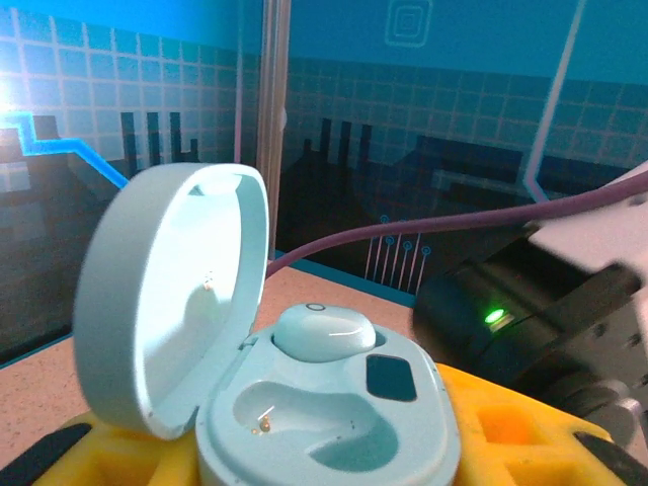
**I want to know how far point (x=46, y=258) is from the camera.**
514 millimeters from the camera.

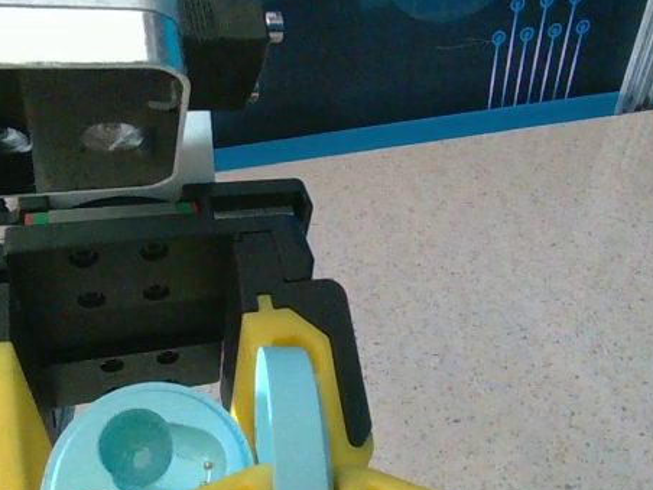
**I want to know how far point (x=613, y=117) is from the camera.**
752 millimeters from the camera.

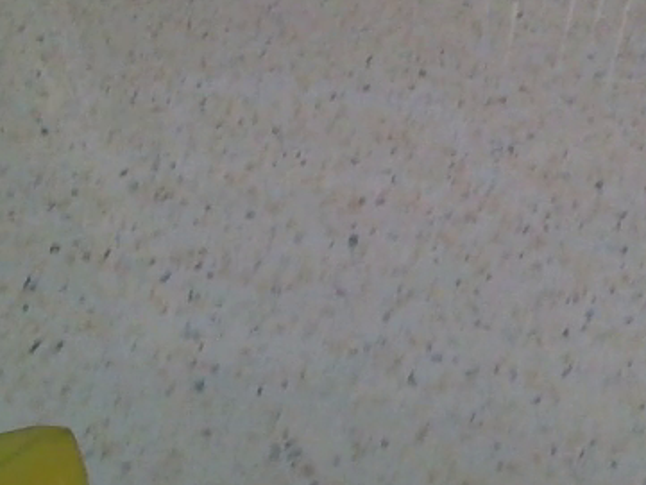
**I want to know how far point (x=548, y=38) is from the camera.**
322 millimeters from the camera.

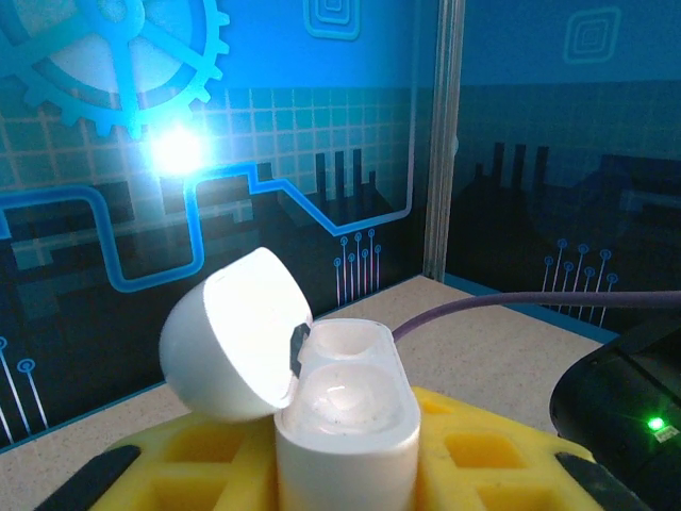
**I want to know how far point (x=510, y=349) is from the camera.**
669 millimeters from the camera.

